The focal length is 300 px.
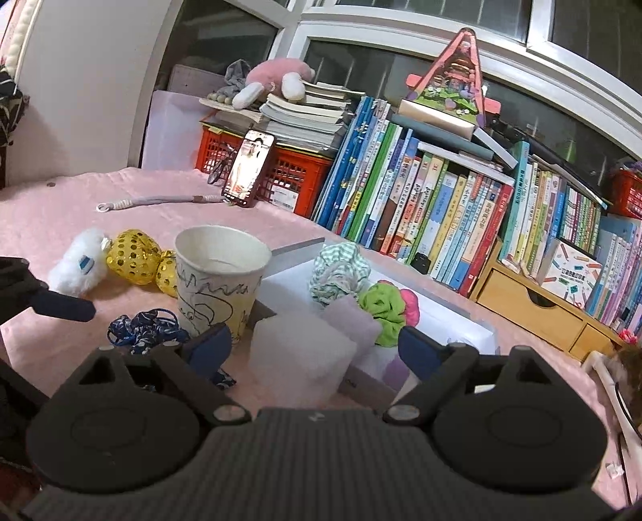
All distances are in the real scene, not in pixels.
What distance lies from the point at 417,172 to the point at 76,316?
1.875ft

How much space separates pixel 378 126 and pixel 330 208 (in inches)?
7.70

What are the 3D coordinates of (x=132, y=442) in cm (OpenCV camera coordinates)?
(-3.6, 3.6, 4.1)

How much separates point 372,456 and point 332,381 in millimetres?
158

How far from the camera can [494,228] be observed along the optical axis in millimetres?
470

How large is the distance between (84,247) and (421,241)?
1.846 ft

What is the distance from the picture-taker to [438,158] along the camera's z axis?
1.708 ft

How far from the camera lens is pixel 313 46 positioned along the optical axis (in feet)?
2.60

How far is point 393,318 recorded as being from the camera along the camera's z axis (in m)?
0.31

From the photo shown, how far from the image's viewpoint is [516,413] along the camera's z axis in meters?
0.05

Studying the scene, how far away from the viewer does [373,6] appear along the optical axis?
2.329 feet

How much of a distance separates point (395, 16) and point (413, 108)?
368 millimetres

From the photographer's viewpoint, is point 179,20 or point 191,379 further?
point 179,20

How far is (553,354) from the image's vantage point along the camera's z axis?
39.0cm

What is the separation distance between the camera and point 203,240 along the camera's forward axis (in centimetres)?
22.9

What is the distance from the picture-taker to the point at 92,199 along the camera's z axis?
1.307ft

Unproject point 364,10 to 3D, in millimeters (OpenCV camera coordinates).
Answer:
(136, -715, 643)

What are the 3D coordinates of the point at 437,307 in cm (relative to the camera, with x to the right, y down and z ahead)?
(16.6, 7.1, 39.0)

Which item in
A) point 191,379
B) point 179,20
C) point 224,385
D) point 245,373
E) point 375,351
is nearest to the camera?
point 191,379

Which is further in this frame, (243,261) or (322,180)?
(322,180)

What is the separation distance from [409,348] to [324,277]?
0.22 m

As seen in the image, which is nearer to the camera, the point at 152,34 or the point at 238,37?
the point at 152,34

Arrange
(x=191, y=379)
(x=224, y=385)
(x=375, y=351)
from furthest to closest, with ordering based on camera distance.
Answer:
(x=375, y=351), (x=224, y=385), (x=191, y=379)
